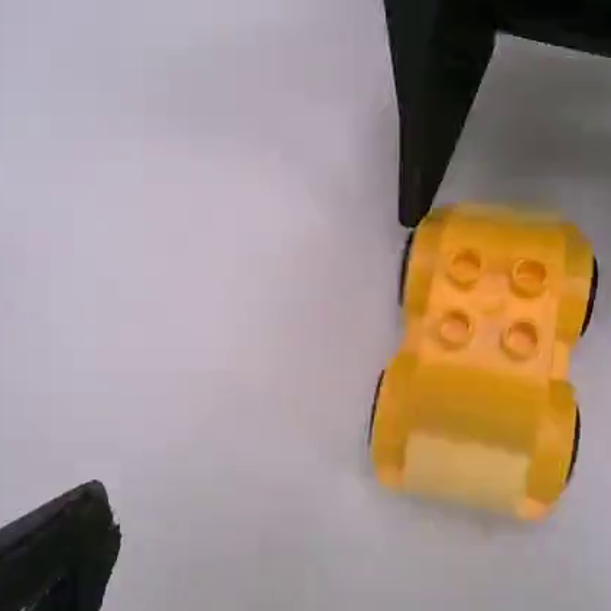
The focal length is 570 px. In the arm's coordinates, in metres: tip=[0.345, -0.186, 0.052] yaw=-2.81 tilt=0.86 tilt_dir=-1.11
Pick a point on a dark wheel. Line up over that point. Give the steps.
Dark wheel: pixel (591, 301)
Spot straight below the gripper: (431, 524)
Offset right in the picture: about 0.053 m
Offset up in the picture: about 0.062 m
Picture right, in the arm's axes = (cos(yaw), sin(yaw)) = (cos(-2.81), sin(-2.81)) = (-0.946, -0.326)
Picture up, in the arm's axes = (-sin(yaw), cos(yaw)) = (0.326, -0.946)
Move = offset right * picture right + offset up * picture up = 0.053 * (-0.946, -0.326) + 0.062 * (0.326, -0.946) = (-0.030, -0.076) m
Goal = tip + move = (0.345, -0.186) + (-0.030, -0.076) = (0.315, -0.262) m
Distance to move = sqrt((-0.030)^2 + (-0.076)^2) = 0.082 m
Lined up to begin with (within 0.02 m)? 0.082 >= 0.02, so no
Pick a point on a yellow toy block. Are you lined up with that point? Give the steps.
Yellow toy block: pixel (475, 419)
Spot straight below the gripper: (431, 524)
Offset right in the picture: about 0.016 m
Offset up in the picture: about 0.025 m
Picture right, in the arm's axes = (cos(yaw), sin(yaw)) = (cos(-2.81), sin(-2.81)) = (-0.946, -0.326)
Picture up, in the arm's axes = (-sin(yaw), cos(yaw)) = (0.326, -0.946)
Move = offset right * picture right + offset up * picture up = 0.016 * (-0.946, -0.326) + 0.025 * (0.326, -0.946) = (-0.007, -0.029) m
Goal = tip + move = (0.345, -0.186) + (-0.007, -0.029) = (0.338, -0.215) m
Distance to move = sqrt((-0.007)^2 + (-0.029)^2) = 0.030 m
Lined up (within 0.02 m)? 0.030 >= 0.02, so no
